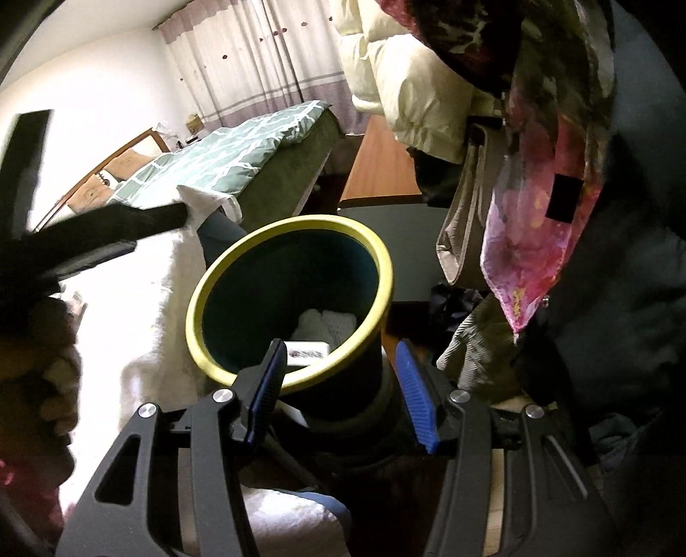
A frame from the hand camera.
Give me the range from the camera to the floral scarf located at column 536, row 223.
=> 13.9 cm.
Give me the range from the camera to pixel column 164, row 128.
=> 232.0 cm.
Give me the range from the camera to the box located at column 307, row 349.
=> 29.2 cm.
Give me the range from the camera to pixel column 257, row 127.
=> 159.7 cm.
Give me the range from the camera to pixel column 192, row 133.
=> 279.8 cm.
